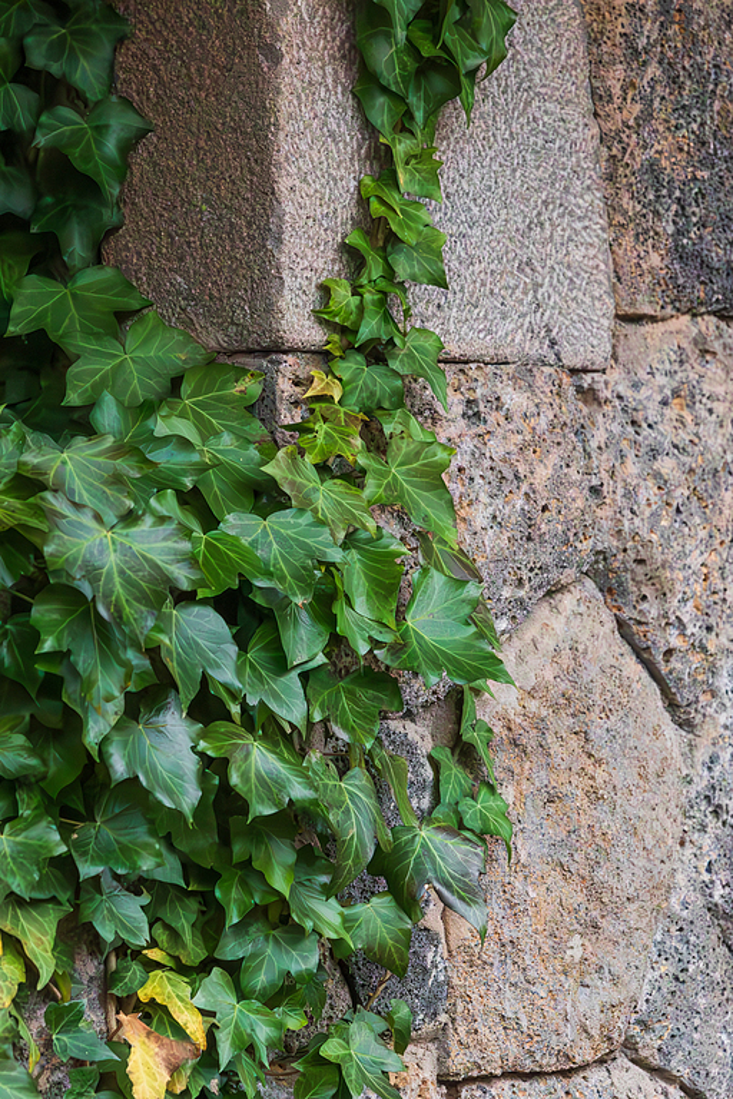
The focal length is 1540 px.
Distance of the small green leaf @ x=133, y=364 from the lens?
0.903 meters or so.
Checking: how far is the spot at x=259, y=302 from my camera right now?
I'd say 0.901 meters.
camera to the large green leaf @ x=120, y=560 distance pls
The camera is 0.792 meters from the large green leaf @ x=120, y=560.
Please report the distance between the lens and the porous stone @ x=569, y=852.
Somewhere near 1.042 meters.
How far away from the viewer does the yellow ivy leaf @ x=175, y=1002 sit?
Close to 0.865 meters.
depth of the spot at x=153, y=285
Estimated at 0.945 meters.
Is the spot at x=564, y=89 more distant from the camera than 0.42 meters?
yep
